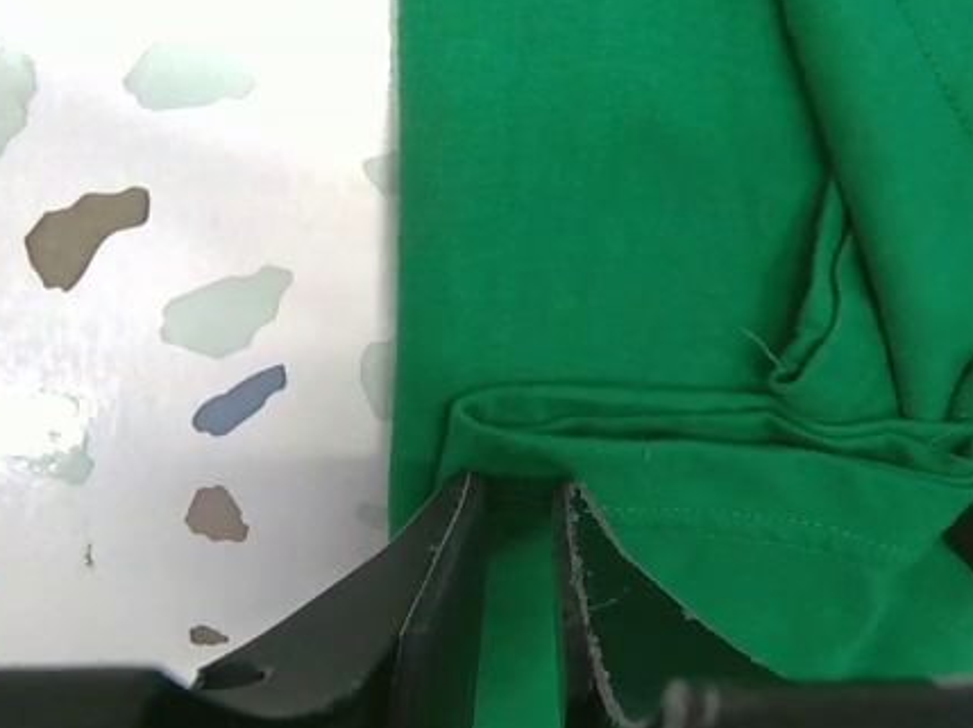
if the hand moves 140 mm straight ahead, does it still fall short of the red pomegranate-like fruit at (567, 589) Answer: no red pomegranate-like fruit in view
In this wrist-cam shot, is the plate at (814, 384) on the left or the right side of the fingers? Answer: can't see any plate
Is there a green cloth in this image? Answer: yes
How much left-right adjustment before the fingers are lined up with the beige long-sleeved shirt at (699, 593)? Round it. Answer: not in frame
